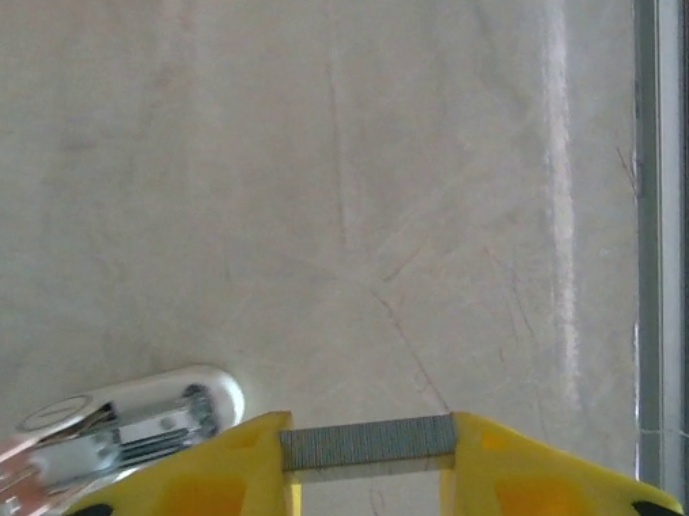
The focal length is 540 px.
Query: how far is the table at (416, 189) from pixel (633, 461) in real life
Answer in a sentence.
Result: Measured point to point, pixel (633, 461) and the table at (416, 189) are 0.122 m apart.
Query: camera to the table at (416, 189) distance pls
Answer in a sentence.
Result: The depth of the table at (416, 189) is 0.167 m.
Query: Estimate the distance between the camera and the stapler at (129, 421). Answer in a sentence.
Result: The camera is separated from the stapler at (129, 421) by 0.173 m.
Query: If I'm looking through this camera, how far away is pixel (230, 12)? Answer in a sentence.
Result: As far as I can tell, pixel (230, 12) is 0.158 m from the camera.
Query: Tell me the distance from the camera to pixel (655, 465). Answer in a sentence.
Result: From where the picture was taken, pixel (655, 465) is about 0.182 m away.
